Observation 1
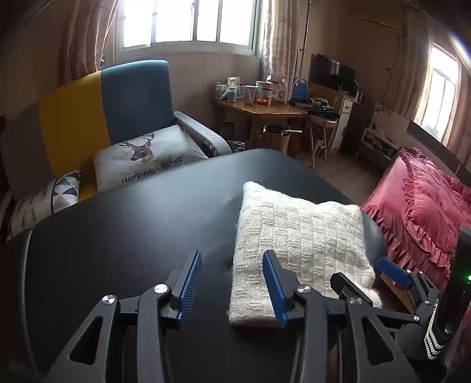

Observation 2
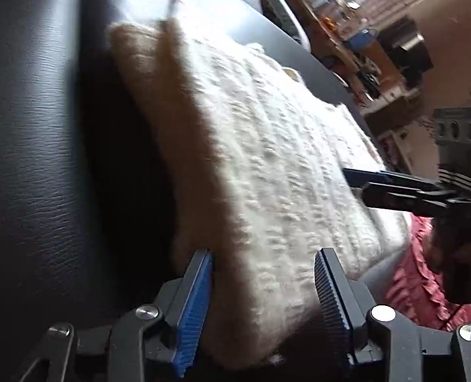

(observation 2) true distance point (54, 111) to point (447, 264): 31.2 cm
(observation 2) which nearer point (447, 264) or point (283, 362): point (283, 362)
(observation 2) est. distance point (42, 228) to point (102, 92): 9.2 cm
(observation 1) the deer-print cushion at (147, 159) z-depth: 69.0 cm
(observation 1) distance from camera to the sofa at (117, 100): 65.1 cm
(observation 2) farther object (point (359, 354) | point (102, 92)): point (102, 92)
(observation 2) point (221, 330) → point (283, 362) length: 8.0 cm
